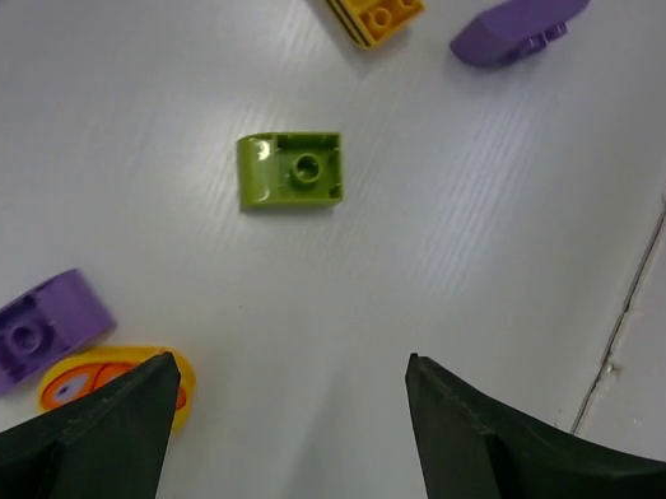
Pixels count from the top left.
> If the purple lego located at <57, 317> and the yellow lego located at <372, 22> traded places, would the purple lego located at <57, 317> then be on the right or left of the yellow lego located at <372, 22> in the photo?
right
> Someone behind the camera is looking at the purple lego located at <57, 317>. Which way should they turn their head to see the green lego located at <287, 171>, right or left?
right
